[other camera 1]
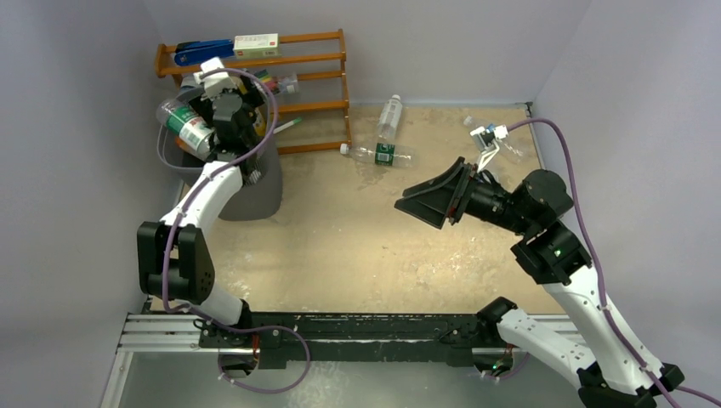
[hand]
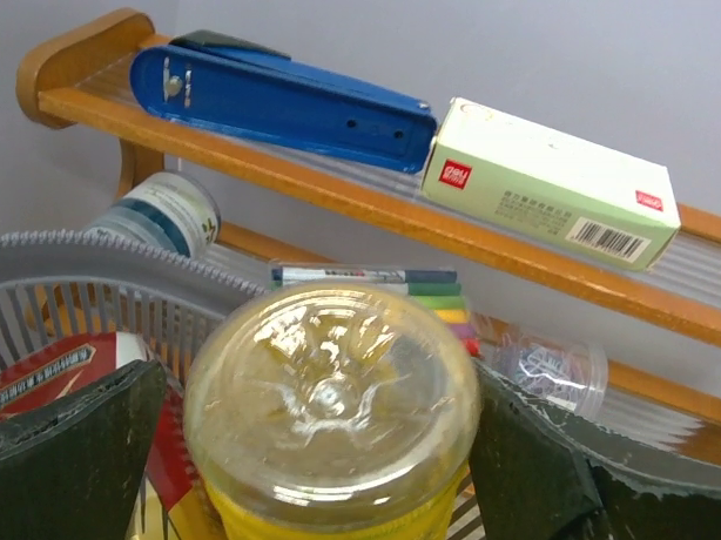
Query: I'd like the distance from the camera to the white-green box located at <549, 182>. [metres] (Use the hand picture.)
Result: 0.22 meters
